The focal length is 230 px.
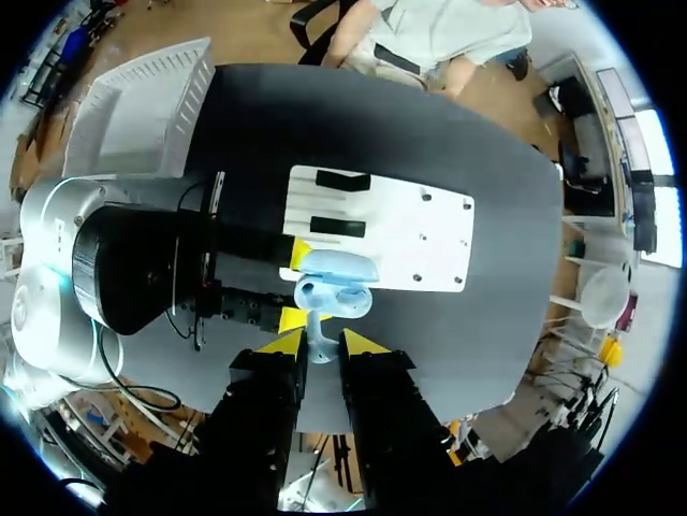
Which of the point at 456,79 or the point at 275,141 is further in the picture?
the point at 456,79

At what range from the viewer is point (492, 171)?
0.330 meters

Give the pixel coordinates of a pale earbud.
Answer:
(319, 342)

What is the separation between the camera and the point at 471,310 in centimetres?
35.0

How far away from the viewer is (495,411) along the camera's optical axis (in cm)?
94.3

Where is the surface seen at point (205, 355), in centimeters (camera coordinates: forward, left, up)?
(31.6, 21.4, -17.9)

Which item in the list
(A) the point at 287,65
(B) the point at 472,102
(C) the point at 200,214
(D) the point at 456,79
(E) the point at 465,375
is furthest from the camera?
(B) the point at 472,102

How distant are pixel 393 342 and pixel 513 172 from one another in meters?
0.413

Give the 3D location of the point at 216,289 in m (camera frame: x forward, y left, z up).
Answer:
(0.144, 0.081, -0.027)

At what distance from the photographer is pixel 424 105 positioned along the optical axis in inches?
12.16

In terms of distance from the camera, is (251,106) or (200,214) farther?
(251,106)

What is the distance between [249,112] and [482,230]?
1.427 ft

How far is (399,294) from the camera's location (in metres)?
0.332

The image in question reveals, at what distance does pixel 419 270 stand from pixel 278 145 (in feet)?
0.911

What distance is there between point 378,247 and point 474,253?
0.608 ft

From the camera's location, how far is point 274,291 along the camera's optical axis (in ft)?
1.033

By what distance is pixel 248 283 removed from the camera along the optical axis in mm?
311

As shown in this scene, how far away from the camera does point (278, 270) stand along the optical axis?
0.312 meters
